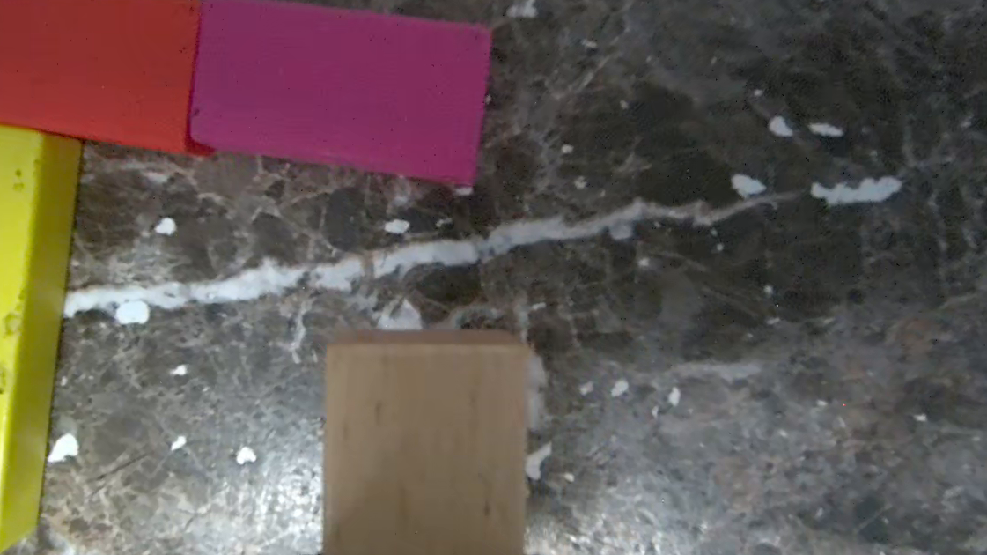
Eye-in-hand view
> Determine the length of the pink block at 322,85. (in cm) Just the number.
5.9
